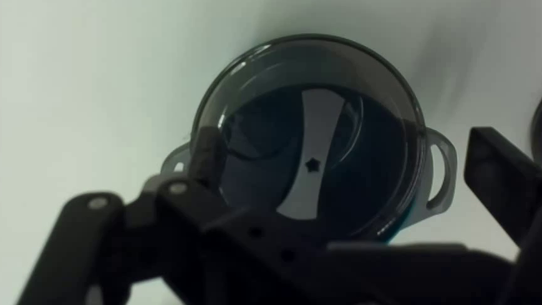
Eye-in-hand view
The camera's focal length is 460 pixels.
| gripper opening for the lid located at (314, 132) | 10.9 centimetres |
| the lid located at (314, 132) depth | 20.5 centimetres |
